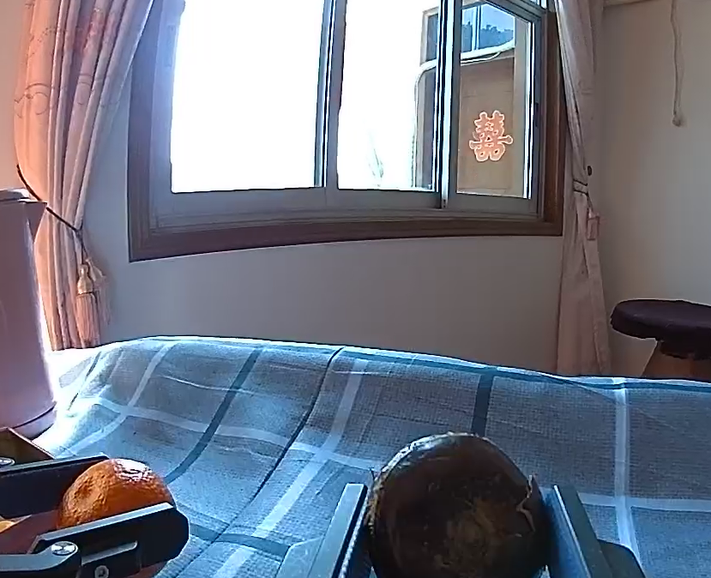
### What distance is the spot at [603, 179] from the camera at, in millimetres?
Approximately 2374 millimetres.

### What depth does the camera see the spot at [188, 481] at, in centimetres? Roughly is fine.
Depth: 35 centimetres.

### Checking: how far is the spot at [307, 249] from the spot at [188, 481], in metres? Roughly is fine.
approx 1.18 metres

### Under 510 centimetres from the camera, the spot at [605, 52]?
yes

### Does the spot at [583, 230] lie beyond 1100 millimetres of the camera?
yes

